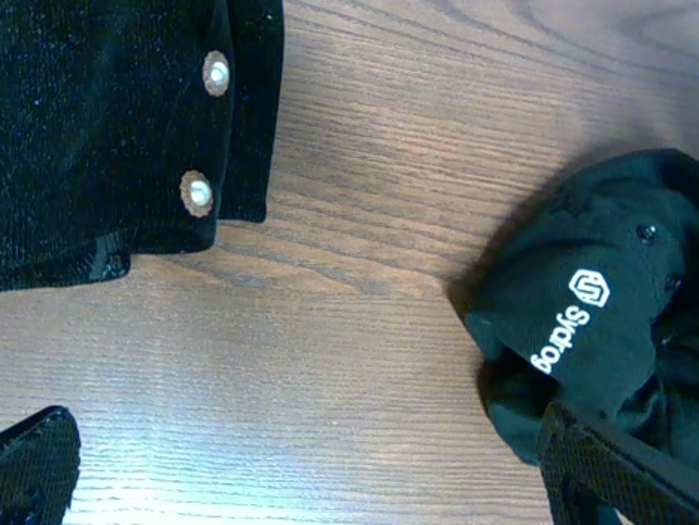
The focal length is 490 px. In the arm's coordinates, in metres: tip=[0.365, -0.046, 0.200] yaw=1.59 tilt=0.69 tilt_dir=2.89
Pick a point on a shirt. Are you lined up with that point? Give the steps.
Shirt: pixel (625, 331)
Going straight down, the gripper lands at: (221, 379)
Error right in the picture ≈ 0.226 m
Error up in the picture ≈ 0.030 m
Picture right, in the arm's axes = (cos(yaw), sin(yaw)) = (cos(1.59), sin(1.59)) = (-0.019, 1.000)
Picture up, in the arm's axes = (-sin(yaw), cos(yaw)) = (-1.000, -0.019)
Move = error right * picture right + error up * picture up = 0.226 * (-0.019, 1.000) + 0.030 * (-1.000, -0.019) = (-0.034, 0.225) m
New position = tip + move = (0.365, -0.046) + (-0.034, 0.225) = (0.331, 0.179) m
Length of the move = sqrt((-0.034)^2 + 0.225^2) = 0.228 m
Lined up (within 0.02 m)? 0.228 >= 0.02, so no
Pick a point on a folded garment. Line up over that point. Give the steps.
Folded garment: pixel (14, 123)
Going straight down, the gripper lands at: (221, 379)
Error right in the picture ≈ -0.116 m
Error up in the picture ≈ 0.131 m
Picture right, in the arm's axes = (cos(yaw), sin(yaw)) = (cos(1.59), sin(1.59)) = (-0.019, 1.000)
Picture up, in the arm's axes = (-sin(yaw), cos(yaw)) = (-1.000, -0.019)
Move = error right * picture right + error up * picture up = -0.116 * (-0.019, 1.000) + 0.131 * (-1.000, -0.019) = (-0.129, -0.118) m
New position = tip + move = (0.365, -0.046) + (-0.129, -0.118) = (0.236, -0.164) m
Length of the move = sqrt((-0.129)^2 + (-0.118)^2) = 0.175 m
Lined up to begin with (within 0.02 m)? 0.175 >= 0.02, so no
